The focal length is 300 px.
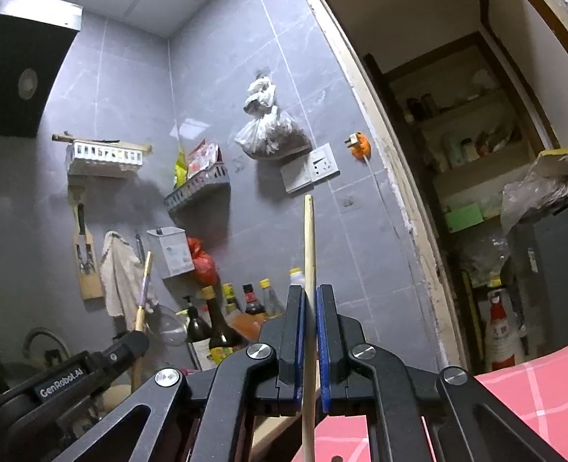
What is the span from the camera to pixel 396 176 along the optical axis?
693 millimetres

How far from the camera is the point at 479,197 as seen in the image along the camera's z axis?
1607mm

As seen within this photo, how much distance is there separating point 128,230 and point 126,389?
49.9 cm

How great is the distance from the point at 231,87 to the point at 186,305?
795 mm

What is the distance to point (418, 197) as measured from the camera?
0.685 meters

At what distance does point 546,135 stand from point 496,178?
0.469 m

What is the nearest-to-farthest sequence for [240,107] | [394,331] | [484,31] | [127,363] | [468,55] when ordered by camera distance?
[127,363]
[394,331]
[240,107]
[484,31]
[468,55]

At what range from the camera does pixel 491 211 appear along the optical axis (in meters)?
1.520

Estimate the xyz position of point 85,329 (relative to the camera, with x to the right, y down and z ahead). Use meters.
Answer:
(-0.560, 0.279, 0.656)

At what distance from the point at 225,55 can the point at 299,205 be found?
0.695 meters

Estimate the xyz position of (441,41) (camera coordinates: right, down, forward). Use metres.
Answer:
(1.082, -1.324, 1.527)

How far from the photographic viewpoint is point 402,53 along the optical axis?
1659 millimetres

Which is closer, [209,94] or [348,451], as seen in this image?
[348,451]

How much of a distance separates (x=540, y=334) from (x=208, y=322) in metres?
1.397

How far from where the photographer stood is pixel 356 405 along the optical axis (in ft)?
0.221

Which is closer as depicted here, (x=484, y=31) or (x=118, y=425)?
(x=118, y=425)

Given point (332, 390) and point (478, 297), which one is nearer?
point (332, 390)

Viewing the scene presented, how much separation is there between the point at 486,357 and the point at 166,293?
1.666 m

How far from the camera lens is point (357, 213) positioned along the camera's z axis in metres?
0.747

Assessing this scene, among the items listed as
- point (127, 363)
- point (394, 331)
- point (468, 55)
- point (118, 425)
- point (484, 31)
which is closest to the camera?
point (118, 425)

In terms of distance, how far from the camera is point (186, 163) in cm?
102.4

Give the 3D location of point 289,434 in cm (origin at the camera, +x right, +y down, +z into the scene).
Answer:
(0.2, 37.3, 44.7)

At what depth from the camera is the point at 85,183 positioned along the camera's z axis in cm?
78.7
